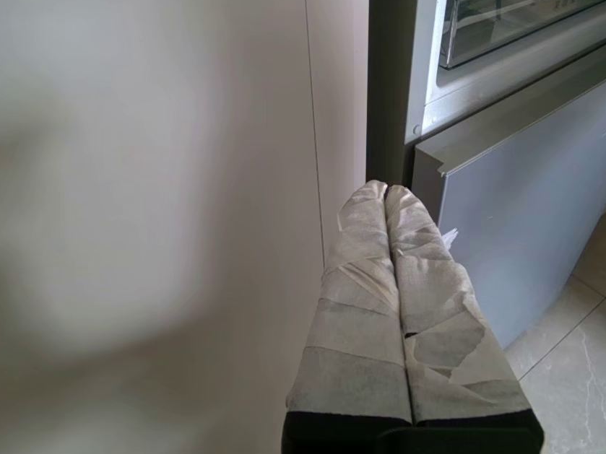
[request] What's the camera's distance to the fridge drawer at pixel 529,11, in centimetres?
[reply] 59.2
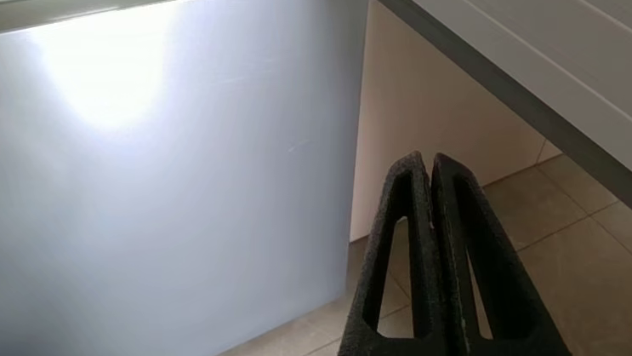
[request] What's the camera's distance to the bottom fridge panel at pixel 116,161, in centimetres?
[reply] 75.2
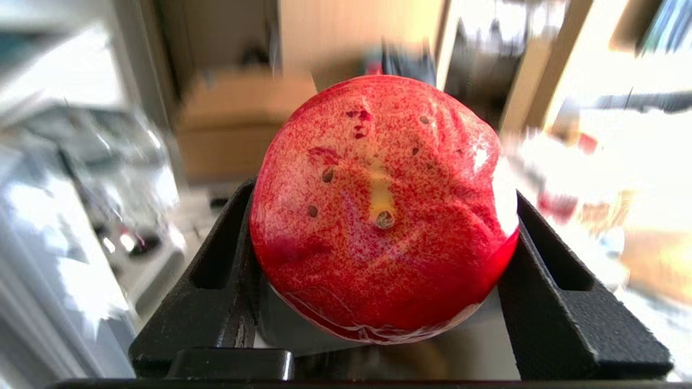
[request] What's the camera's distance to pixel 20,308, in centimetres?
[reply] 25.6
